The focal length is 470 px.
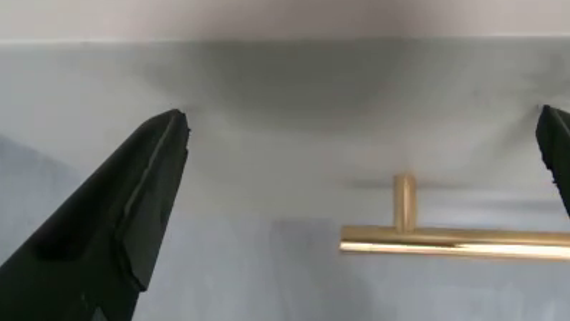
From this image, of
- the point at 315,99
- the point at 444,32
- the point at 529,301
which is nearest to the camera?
the point at 444,32

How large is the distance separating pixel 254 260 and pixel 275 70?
6.88 inches

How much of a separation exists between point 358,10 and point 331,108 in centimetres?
3.6

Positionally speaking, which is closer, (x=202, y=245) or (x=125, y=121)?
(x=125, y=121)

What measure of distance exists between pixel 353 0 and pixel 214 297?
20.8cm

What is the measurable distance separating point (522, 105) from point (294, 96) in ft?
0.199

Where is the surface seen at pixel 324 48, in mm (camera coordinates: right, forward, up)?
(9, 103, 25)

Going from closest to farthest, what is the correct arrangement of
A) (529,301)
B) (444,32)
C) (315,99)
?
(444,32) < (315,99) < (529,301)

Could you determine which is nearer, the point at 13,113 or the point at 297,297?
the point at 13,113

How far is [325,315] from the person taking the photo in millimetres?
256

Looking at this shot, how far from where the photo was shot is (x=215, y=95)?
0.429 ft

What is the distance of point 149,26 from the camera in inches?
4.37

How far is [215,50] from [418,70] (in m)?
0.048

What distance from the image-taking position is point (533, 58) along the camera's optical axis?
0.098 m

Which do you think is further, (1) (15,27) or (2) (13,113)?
(2) (13,113)

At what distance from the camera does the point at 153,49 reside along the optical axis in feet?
0.369

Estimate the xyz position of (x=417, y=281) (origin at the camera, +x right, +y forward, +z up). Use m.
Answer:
(0.072, 0.251, -0.065)

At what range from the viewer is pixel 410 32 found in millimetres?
96

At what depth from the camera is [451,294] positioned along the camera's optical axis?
245 mm

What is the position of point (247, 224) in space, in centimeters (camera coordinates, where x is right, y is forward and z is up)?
(-2.1, 27.7, -3.6)

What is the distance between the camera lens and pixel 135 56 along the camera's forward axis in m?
0.116

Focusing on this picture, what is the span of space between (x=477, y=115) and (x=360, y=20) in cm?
4.8

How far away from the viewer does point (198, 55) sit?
0.112m
